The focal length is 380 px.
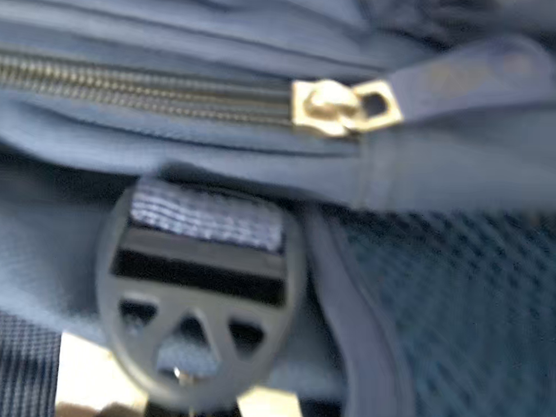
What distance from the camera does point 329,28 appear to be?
6.6cm

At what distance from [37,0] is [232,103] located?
38 mm

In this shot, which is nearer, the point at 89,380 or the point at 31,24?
the point at 31,24

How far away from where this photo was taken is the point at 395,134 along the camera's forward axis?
71 millimetres

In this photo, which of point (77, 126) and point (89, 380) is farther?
point (89, 380)

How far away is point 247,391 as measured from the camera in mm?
67

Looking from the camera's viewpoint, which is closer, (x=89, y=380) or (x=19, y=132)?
(x=19, y=132)

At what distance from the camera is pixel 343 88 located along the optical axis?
0.230 feet

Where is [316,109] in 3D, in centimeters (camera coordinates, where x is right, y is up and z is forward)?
(0.6, 1.7, 6.9)

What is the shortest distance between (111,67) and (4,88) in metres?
0.020

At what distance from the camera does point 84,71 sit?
59 mm

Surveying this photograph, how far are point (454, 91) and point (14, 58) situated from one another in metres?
0.075

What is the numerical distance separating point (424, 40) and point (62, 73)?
0.064 metres

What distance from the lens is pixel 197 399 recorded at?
6.4 cm

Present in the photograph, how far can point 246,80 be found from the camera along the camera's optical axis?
6.6 centimetres

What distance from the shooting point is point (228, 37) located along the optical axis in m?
0.063

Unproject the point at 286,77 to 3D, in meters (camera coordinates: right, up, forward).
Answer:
(0.001, 0.022, 0.067)
